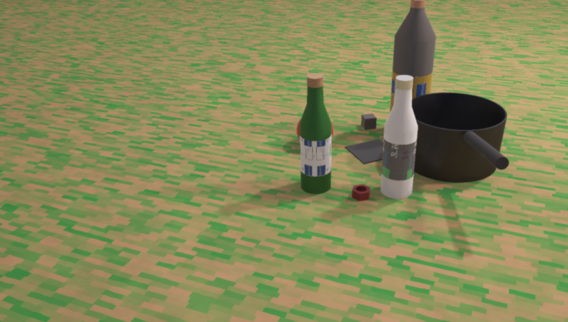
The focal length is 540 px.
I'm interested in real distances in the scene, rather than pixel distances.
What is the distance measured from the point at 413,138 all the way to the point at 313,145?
0.183 meters

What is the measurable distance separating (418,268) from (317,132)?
0.304m

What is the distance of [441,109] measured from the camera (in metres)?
1.212

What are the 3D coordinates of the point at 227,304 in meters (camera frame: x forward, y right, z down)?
(0.798, -0.083, 0.211)

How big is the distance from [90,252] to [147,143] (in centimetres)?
41.3

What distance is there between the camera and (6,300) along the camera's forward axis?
82.1cm

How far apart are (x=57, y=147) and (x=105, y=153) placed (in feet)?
0.433

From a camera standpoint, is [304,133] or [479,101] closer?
[304,133]

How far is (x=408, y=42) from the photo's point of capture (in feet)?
3.753

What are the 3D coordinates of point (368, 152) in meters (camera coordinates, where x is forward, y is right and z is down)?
(1.199, 0.187, -0.019)

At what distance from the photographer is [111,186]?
43.86 inches

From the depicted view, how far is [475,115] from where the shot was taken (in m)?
1.188

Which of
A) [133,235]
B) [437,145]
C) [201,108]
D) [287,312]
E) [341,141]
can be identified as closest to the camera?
[287,312]

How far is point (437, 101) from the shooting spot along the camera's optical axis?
120.2cm

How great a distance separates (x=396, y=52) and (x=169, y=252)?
25.26 inches

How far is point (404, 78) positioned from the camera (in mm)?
947

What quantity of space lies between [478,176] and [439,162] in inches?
3.32

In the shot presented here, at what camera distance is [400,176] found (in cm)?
101.1

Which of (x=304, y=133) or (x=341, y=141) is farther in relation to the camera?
(x=341, y=141)

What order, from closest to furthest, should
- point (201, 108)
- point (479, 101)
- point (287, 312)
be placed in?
point (287, 312) < point (479, 101) < point (201, 108)

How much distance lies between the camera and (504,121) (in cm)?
105.7

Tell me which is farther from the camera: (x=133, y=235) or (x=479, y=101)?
(x=479, y=101)

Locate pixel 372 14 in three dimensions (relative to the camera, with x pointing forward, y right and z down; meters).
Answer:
(2.326, 0.381, -0.628)
